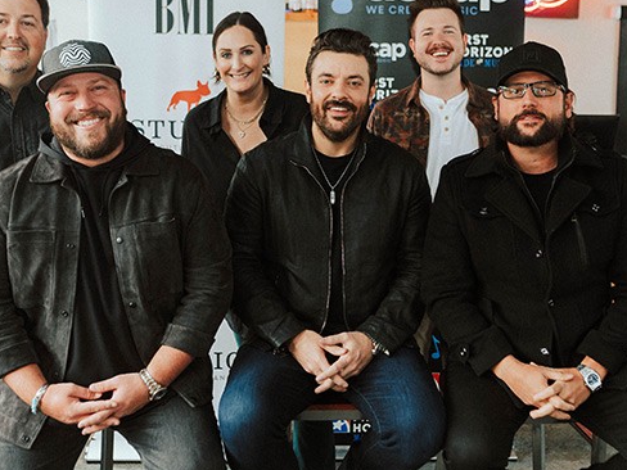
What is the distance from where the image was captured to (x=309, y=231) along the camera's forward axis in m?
2.03

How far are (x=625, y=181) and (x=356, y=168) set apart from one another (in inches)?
29.2

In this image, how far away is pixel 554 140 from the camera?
2048 millimetres

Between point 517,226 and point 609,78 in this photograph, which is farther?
point 609,78

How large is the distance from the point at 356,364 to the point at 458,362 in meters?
0.30

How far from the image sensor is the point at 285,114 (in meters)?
2.42

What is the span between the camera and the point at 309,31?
471cm

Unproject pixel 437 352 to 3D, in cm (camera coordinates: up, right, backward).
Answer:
(-47, 50, -296)

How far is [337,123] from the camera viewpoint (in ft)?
6.61

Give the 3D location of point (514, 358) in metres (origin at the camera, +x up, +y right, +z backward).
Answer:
(-0.32, 0.52, -1.93)

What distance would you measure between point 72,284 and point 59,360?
18 centimetres

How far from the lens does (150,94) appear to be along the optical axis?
271cm

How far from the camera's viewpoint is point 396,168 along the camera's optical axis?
81.3 inches

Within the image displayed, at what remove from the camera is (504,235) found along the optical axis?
6.54ft

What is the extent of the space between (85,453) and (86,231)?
1.50 meters

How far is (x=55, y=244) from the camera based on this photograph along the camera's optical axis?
5.69 ft

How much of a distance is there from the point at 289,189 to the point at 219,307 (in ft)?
1.35

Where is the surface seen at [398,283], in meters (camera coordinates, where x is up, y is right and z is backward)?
(-0.13, 0.24, -2.06)

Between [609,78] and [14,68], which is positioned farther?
[609,78]

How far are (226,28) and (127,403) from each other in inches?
50.2
